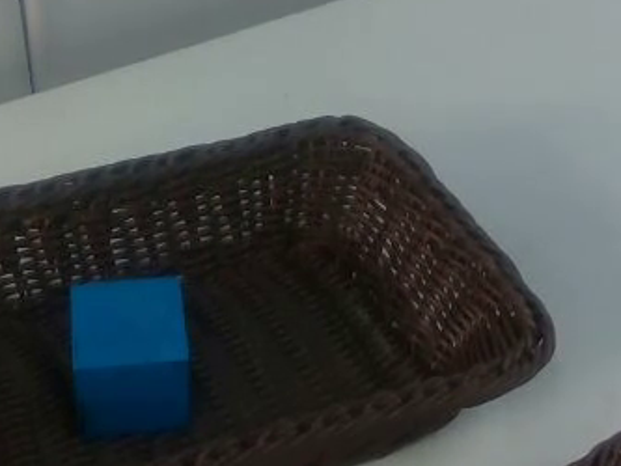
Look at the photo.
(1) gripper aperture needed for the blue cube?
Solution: 5.1 cm
